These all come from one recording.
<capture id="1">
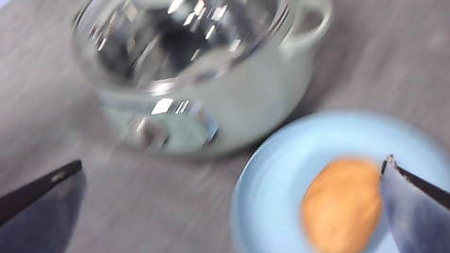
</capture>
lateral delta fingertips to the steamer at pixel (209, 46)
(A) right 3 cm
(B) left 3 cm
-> B
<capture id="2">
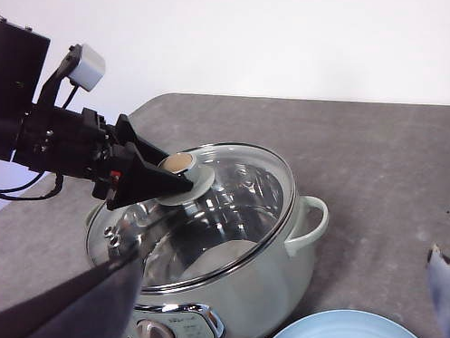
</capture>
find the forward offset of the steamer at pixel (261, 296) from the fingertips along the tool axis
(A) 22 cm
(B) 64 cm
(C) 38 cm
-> A
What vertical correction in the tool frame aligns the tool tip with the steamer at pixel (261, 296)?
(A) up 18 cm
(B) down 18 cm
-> B
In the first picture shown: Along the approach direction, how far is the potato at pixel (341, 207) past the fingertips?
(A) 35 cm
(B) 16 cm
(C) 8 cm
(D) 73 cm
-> B
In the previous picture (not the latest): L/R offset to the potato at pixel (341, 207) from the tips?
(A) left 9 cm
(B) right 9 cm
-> B
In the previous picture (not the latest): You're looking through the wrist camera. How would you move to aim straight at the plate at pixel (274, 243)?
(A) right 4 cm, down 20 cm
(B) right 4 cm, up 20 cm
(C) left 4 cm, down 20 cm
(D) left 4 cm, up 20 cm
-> A
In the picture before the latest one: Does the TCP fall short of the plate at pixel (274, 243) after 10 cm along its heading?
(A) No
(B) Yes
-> B
